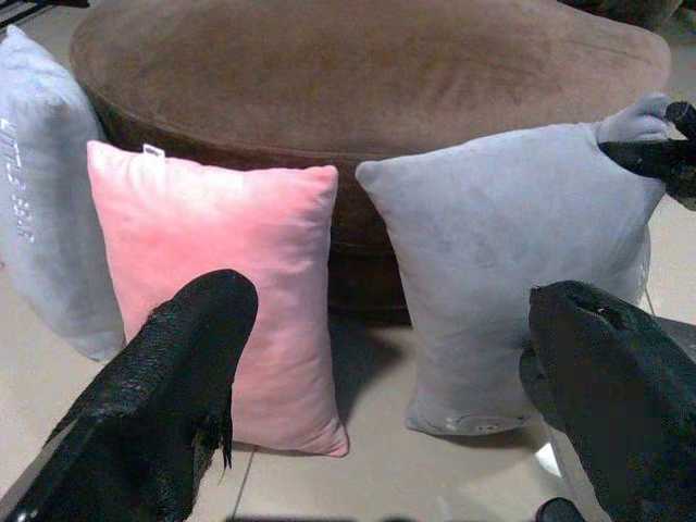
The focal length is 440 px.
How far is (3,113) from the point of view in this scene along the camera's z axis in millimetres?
462

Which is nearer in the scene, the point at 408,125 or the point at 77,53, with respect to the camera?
the point at 408,125

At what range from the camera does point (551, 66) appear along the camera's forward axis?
1.540 ft

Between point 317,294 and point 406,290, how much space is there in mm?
92

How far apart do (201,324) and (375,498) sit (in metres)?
0.586

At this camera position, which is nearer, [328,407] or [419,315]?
[419,315]

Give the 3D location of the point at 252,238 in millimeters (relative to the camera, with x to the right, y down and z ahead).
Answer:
(-92, -20, 403)

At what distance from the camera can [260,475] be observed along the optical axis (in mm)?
591

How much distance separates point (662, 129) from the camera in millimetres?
361

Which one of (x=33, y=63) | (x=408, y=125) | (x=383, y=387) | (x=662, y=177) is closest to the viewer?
(x=662, y=177)

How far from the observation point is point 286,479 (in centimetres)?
58.9

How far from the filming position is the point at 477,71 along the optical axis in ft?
1.483

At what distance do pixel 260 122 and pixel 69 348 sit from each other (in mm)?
516

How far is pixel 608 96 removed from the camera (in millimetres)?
472

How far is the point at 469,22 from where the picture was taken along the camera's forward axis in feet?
1.639

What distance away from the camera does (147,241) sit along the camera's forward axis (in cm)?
42.6

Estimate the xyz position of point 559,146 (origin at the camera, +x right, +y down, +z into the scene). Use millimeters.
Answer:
(172, -96, 372)

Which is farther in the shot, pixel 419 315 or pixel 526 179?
pixel 419 315

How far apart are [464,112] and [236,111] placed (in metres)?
0.226

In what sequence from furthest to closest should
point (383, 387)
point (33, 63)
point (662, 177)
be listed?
1. point (383, 387)
2. point (33, 63)
3. point (662, 177)

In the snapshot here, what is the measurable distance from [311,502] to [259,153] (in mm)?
440

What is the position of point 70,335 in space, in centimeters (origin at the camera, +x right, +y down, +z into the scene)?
(-40.6, 10.6, 62.8)

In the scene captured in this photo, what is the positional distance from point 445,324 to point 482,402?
0.124m
